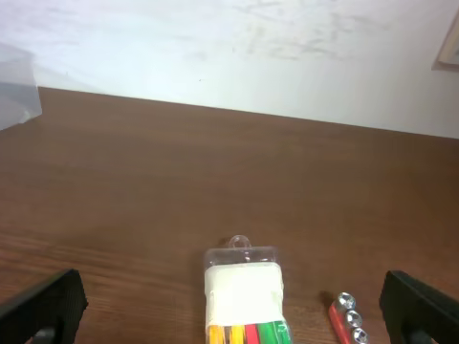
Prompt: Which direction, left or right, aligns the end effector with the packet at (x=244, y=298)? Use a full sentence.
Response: For alignment with the packet at (x=244, y=298), the direction of travel is right.

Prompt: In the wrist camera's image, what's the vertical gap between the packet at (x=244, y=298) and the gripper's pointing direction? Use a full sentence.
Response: In tool coordinates, the vertical delta from the gripper's pointing axis to the packet at (x=244, y=298) is 0.122 m down.

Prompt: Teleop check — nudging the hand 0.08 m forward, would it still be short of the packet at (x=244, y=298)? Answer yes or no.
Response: Yes

